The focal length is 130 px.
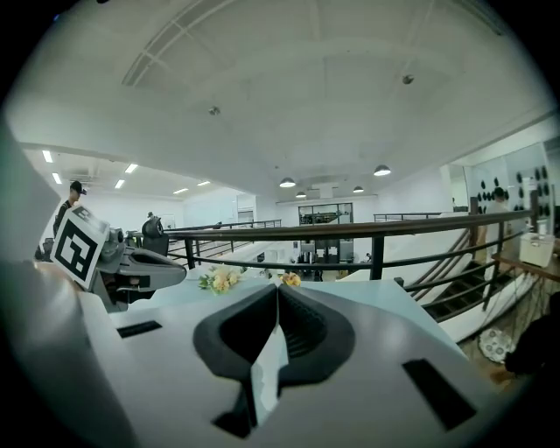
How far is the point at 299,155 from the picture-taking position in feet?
13.613

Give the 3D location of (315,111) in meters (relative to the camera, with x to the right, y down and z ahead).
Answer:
(0.770, -2.485, 2.414)

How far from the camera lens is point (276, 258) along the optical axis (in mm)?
6964

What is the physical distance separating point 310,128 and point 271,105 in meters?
1.183

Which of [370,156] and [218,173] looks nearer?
[218,173]

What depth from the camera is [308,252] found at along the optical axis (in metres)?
7.147

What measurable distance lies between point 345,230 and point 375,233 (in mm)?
160

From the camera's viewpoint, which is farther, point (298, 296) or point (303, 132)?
point (303, 132)

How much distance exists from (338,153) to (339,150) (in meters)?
0.159

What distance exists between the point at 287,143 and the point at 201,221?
15.887ft

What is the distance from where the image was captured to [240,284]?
59.6 centimetres

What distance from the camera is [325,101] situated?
83.66 inches

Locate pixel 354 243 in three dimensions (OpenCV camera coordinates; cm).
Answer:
(386.7, 115.1, 637.2)

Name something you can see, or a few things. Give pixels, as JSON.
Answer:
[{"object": "wipe", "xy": [267, 368]}]

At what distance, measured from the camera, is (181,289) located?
20.17 inches

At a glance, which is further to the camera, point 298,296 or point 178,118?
point 178,118

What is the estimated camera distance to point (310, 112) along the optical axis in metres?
2.446

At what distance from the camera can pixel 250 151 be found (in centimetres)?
379.0
